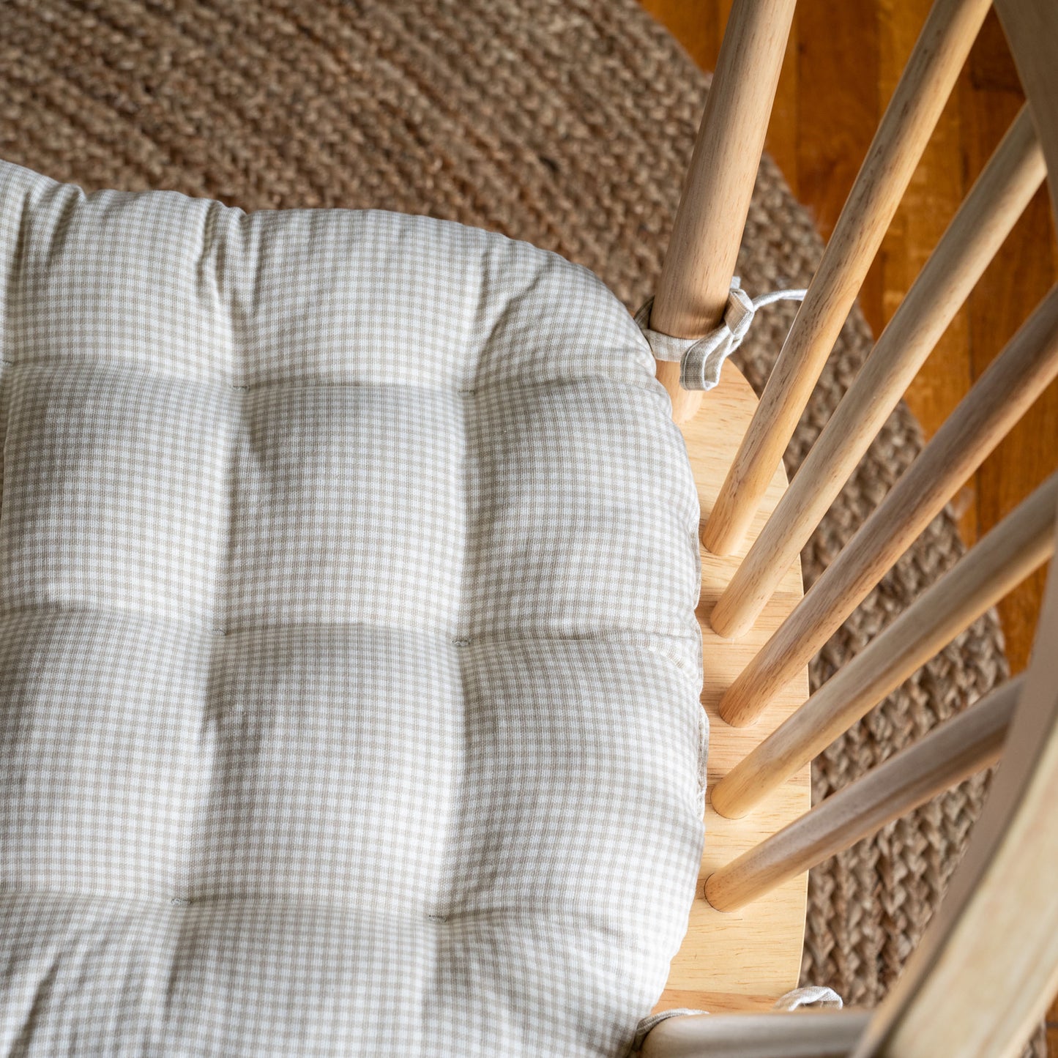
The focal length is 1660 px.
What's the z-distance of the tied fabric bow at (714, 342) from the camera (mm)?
824 millimetres.

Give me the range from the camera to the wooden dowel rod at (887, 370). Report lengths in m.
0.699 metres.

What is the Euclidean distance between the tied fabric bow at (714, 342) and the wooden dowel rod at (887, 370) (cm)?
14.1 centimetres.

